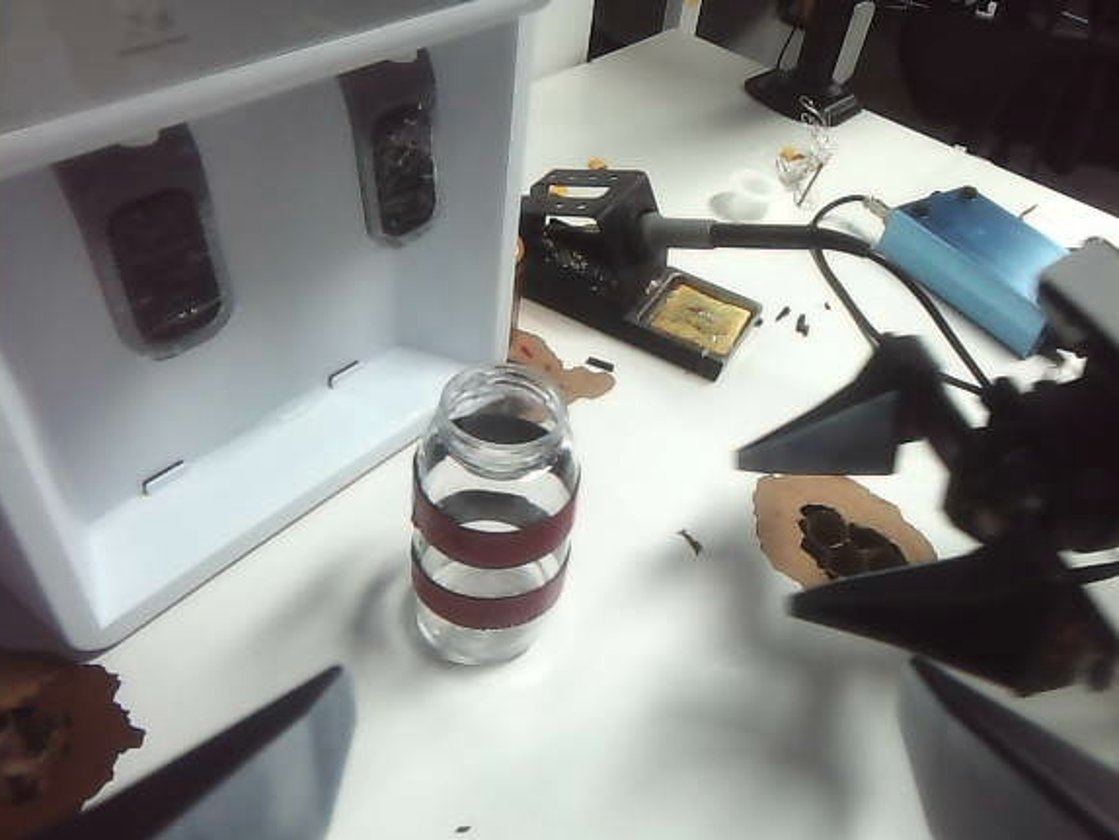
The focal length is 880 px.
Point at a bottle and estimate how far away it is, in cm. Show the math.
Position in the image: (494, 458)
Edges: (414, 512), (572, 516)
Apparent size = sqrt((572 - 414)^2 + (516 - 512)^2) = 158 px
Actual size: about 5.7 cm
Distance = focal length * actual size / apparent size = 880 * 5.7 / 158 = 31.7 cm
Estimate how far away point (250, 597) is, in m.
0.384
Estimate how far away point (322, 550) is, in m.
0.406
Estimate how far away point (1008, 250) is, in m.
0.638
